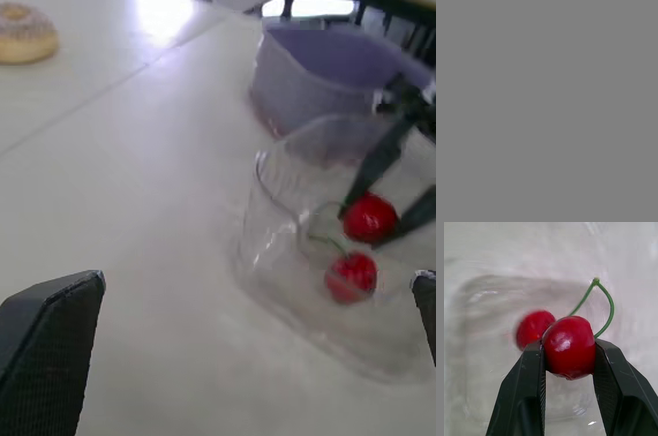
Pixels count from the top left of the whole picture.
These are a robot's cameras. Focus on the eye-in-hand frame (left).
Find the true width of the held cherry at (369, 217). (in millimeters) Approx. 31 mm
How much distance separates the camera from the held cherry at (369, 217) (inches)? Approx. 10.7 in
